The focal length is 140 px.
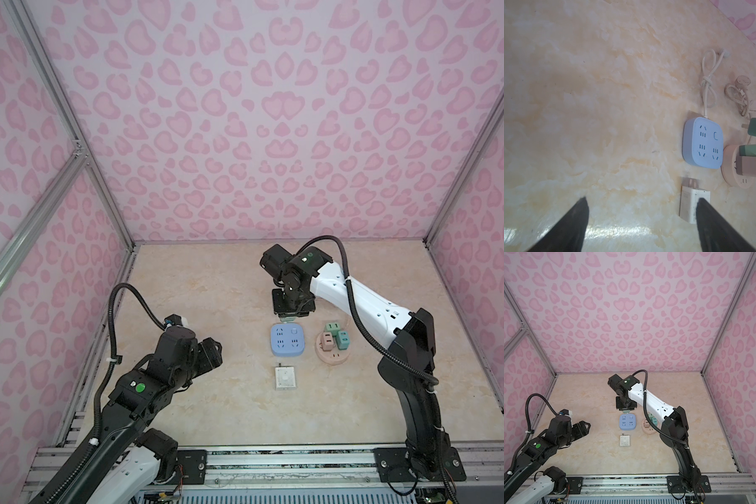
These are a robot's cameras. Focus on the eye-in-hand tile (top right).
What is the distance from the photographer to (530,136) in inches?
7.93

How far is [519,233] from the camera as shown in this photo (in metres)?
0.18

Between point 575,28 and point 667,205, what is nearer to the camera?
point 575,28

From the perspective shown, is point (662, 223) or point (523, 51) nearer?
point (523, 51)

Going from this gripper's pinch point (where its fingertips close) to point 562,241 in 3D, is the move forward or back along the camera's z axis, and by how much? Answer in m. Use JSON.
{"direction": "back", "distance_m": 0.027}

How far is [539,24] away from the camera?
0.740 feet

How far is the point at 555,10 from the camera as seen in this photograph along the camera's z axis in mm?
238

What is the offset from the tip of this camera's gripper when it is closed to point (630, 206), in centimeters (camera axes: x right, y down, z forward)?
(-0.5, 7.6, 14.6)

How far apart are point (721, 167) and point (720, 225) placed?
33.7 cm

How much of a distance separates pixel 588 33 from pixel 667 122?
0.702 ft

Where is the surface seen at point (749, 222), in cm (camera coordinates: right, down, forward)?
(32.5, 24.6, 35.8)

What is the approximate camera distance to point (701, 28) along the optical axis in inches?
15.22

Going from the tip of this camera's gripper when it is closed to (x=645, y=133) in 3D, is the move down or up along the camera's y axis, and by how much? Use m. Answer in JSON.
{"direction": "up", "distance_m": 0.038}

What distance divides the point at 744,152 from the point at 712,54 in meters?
0.27

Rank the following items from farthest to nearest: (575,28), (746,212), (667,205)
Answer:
(746,212) > (667,205) > (575,28)

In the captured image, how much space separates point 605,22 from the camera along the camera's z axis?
0.885ft

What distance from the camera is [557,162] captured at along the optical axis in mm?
209

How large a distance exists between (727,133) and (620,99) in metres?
0.32

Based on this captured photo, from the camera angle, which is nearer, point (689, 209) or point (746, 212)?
point (689, 209)

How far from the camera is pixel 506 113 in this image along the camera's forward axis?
19.5 cm

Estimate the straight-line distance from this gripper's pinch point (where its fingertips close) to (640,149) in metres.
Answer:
0.17

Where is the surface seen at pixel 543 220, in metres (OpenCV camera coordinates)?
(-0.112, 0.115, 0.194)

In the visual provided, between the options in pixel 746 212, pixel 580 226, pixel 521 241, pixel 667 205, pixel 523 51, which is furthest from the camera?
pixel 746 212

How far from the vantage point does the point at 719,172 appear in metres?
0.34

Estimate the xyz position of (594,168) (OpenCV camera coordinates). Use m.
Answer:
(-0.054, 0.062, 0.227)

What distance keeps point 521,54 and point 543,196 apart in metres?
0.19

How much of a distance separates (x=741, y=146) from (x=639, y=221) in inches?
11.64
